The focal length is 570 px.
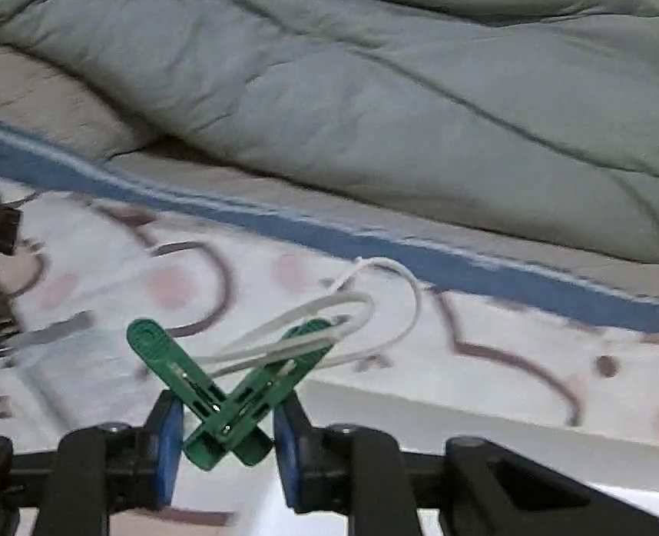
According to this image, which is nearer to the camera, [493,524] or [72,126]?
[493,524]

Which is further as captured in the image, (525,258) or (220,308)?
(525,258)

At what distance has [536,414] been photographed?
1.408 feet

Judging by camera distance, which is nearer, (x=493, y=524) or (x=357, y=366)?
(x=493, y=524)

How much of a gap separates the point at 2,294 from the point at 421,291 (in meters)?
0.364

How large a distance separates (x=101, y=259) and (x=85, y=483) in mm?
466

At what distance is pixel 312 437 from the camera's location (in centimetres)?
10.3

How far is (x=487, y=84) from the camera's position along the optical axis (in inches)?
26.09

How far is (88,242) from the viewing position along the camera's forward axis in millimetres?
514

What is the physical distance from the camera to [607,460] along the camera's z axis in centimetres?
36.2

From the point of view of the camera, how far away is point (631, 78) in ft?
2.261

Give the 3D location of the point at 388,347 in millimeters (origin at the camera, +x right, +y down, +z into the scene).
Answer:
(48, 63, 453)

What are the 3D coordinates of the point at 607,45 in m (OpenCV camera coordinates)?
(0.468, -0.352, 0.806)

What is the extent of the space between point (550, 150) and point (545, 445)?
390mm

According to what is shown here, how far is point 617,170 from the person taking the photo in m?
0.625

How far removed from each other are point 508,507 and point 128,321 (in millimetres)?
424

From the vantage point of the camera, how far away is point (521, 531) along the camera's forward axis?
6.4 cm
